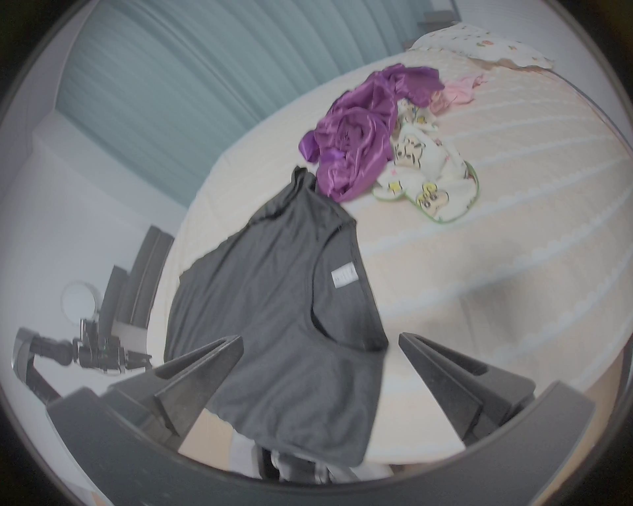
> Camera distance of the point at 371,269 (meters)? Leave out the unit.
0.201
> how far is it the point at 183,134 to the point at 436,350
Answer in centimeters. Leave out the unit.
212.7
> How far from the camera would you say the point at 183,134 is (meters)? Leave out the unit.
1.186
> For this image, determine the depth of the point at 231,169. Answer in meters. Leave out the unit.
0.725
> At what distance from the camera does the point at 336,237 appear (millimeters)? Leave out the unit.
242
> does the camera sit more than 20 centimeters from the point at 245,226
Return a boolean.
True
